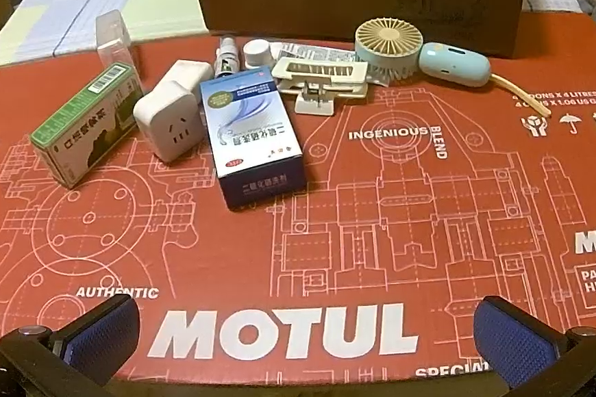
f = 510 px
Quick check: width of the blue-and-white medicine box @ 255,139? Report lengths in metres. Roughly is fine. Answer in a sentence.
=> The breadth of the blue-and-white medicine box @ 255,139 is about 0.06 m.
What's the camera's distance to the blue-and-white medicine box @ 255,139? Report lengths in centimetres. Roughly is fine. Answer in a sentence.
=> The camera is separated from the blue-and-white medicine box @ 255,139 by 39 cm.
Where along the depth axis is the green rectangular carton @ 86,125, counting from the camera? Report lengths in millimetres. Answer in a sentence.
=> The green rectangular carton @ 86,125 is at a depth of 418 mm.
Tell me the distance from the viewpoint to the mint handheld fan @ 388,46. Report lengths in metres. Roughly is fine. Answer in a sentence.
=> Relative to the camera, the mint handheld fan @ 388,46 sits at a depth of 0.45 m.
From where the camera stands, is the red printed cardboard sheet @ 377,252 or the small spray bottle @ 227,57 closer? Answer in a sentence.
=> Weighing the red printed cardboard sheet @ 377,252 against the small spray bottle @ 227,57 for camera distance, the nearer is the red printed cardboard sheet.
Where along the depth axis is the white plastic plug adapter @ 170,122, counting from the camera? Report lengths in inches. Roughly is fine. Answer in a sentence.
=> The range from the camera to the white plastic plug adapter @ 170,122 is 16 in.
